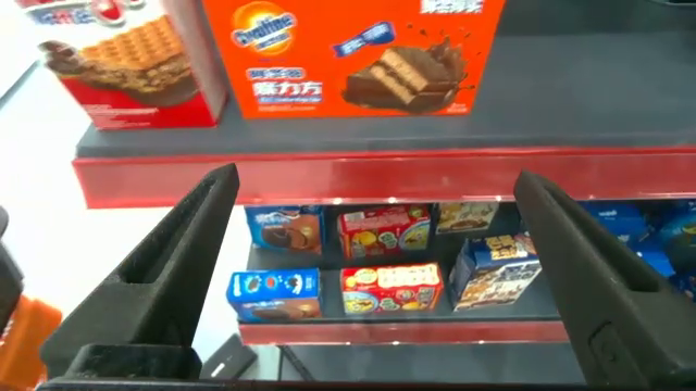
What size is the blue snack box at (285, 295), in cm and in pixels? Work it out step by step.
Actual size: about 13.2 cm
Endpoints: (227, 297), (319, 294)
Size in the image = sqrt((319 - 227)^2 + (297 - 294)^2) = 92 px
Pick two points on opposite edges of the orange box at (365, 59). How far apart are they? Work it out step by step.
Actual size: about 16.8 cm
Endpoints: (223, 59), (485, 59)
Size in the image = 485 - 223 = 262 px
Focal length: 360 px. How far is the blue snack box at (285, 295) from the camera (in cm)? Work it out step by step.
Distance = focal length * actual size / size in the image = 360 * 13.2 / 92 = 51.7 cm
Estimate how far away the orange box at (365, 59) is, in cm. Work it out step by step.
Distance = focal length * actual size / size in the image = 360 * 16.8 / 262 = 23.1 cm
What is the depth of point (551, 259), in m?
0.10
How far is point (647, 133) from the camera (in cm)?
25.1
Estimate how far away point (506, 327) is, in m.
0.56
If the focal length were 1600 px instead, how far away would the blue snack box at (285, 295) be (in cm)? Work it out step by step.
Distance = focal length * actual size / size in the image = 1600 * 13.2 / 92 = 229.6 cm
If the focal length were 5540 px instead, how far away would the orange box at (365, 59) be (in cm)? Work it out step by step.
Distance = focal length * actual size / size in the image = 5540 * 16.8 / 262 = 355.2 cm
